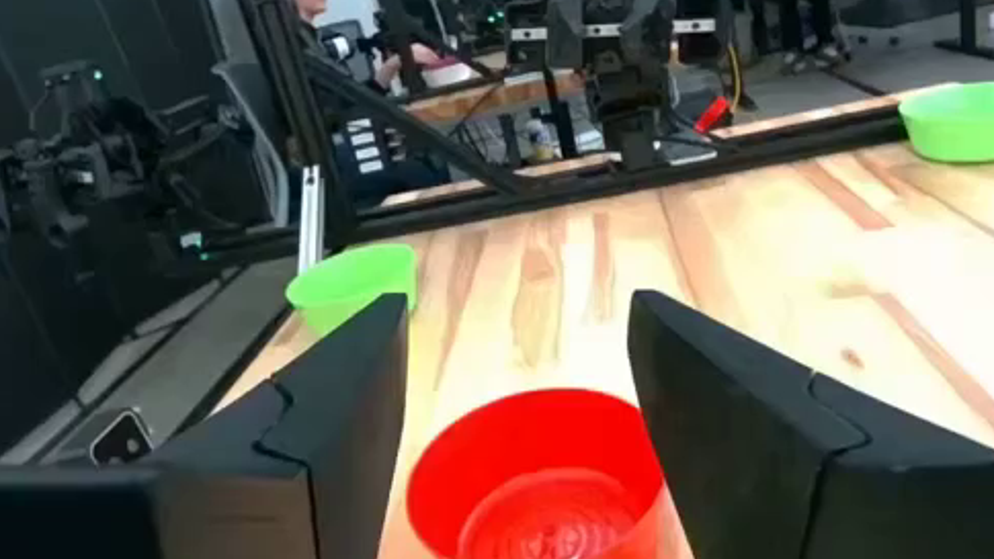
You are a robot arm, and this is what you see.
Input: What move in the plane normal to the approach direction makes the tool tip face the red bowl at column 537, row 502 head-on in inches?
Output: Right by 0.9 inches, down by 8.0 inches.
Input: how far forward must the claw go to be level with the red bowl at column 537, row 502
Answer in inches.
Output: 6.9 inches.
